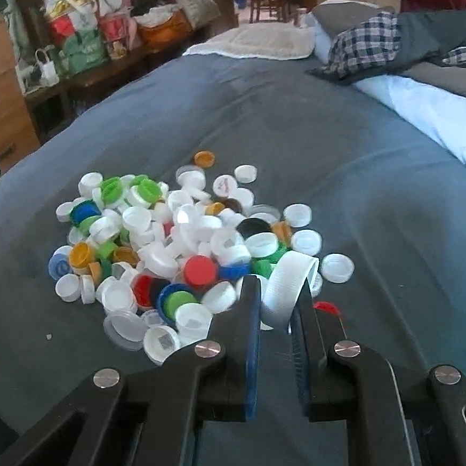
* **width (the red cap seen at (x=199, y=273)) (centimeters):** 3.0
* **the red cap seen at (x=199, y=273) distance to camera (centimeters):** 28.7
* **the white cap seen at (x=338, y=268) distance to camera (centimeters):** 33.2
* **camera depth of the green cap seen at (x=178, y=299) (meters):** 0.266
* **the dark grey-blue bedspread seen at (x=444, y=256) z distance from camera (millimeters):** 356
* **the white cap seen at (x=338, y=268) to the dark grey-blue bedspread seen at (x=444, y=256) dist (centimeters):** 14.5
